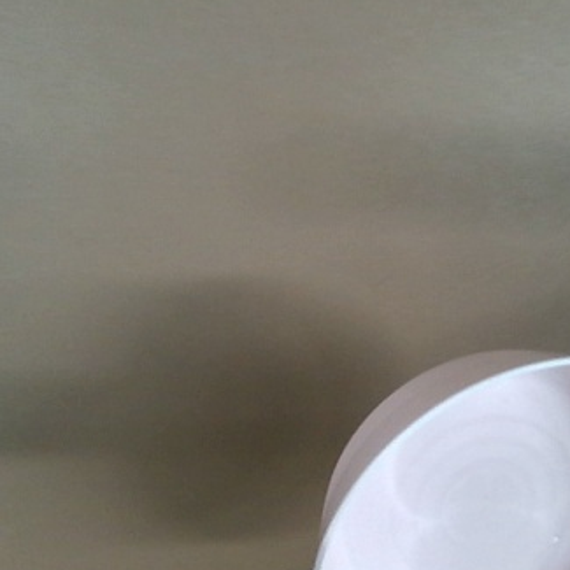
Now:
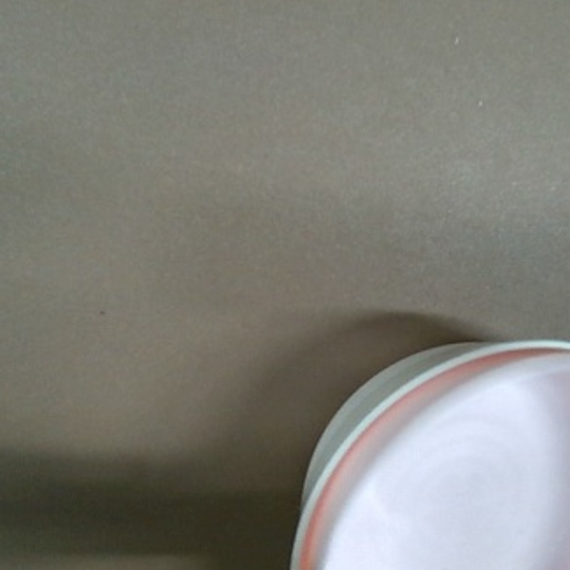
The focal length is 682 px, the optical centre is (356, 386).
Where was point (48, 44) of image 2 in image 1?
[559, 117]
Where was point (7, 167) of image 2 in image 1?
[533, 190]
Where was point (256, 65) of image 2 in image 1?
out of view
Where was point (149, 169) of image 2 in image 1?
out of view
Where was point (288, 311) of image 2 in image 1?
out of view
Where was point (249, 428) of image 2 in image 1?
out of view
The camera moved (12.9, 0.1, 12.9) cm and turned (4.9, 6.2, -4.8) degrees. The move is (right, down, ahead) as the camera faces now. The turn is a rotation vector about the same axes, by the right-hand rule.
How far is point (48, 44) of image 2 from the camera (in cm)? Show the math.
Match in image 1: (559, 117)
Lens distortion: small
Corrected for the turn = (559, 117) rotated by (-4.9, -6.2, 4.8) degrees = (495, 202)
Disparity in x = 495 − 48 = 447 px
Pixels from centre = 495 − 356 = 139 px
Depth = (focal length × move right − pixels from centre × move ahead) ÷ disparity = (682 × 12.9 − 139 × 12.9) ÷ 447 = (8797.8 − 1793.1) ÷ 447 = 7004.7 ÷ 447 = 15.7 cm
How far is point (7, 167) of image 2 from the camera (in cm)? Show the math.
Match in image 1: (533, 190)
Lens distortion: small
Corrected for the turn = (533, 190) rotated by (-4.9, -6.2, 4.8) degrees = (466, 267)
Disparity in x = 466 − 7 = 459 px
Pixels from centre = 466 − 356 = 110 px
Depth = (focal length × move right − pixels from centre × move ahead) ÷ disparity = (682 × 12.9 − 110 × 12.9) ÷ 459 = (8797.8 − 1419) ÷ 459 = 7378.8 ÷ 459 = 16.1 cm
